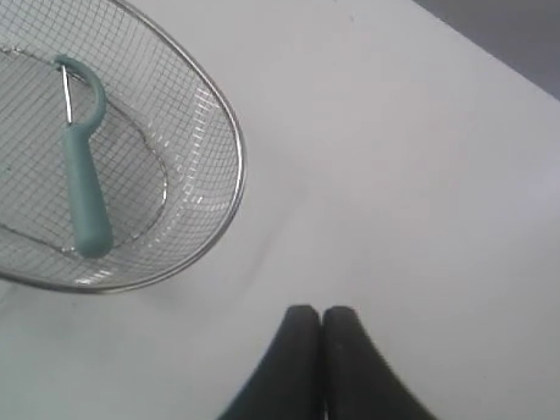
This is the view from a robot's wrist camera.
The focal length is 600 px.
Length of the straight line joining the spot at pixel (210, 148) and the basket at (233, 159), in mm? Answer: 32
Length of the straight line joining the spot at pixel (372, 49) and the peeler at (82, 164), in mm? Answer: 308
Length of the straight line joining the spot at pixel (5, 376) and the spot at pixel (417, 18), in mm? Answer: 503
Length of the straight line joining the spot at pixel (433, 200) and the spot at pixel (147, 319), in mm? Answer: 275
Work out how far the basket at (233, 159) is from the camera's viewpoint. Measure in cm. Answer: 43.0
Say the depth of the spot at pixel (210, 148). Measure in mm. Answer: 454
